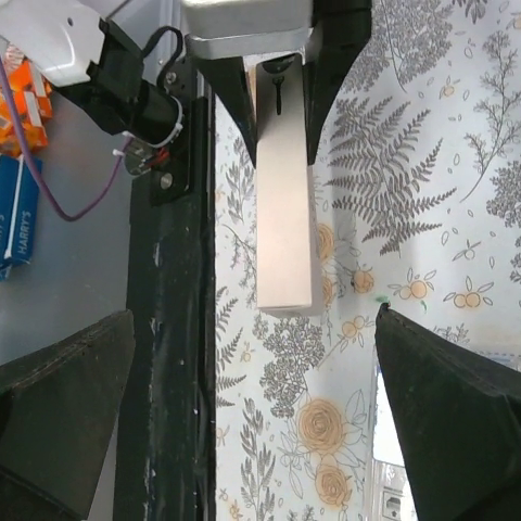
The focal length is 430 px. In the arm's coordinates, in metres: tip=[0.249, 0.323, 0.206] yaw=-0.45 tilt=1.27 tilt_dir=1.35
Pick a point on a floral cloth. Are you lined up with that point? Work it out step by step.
Floral cloth: pixel (461, 151)
Where the gripper would land if it went straight down: (416, 364)
Error right in the picture ~ 0.051 m
Error up in the picture ~ 0.149 m
Picture right, in the arm's axes = (cos(yaw), sin(yaw)) = (cos(-0.45), sin(-0.45)) = (0.900, -0.435)
Picture up, in the arm's axes = (-sin(yaw), cos(yaw)) = (0.435, 0.900)
Move = error right * picture right + error up * picture up = 0.051 * (0.900, -0.435) + 0.149 * (0.435, 0.900) = (0.111, 0.112) m
Goal = tip + move = (0.249, 0.323) + (0.111, 0.112) = (0.360, 0.435) m
Length of the move = sqrt(0.111**2 + 0.112**2) = 0.158 m
Lined up (within 0.02 m)? 0.158 >= 0.02, so no
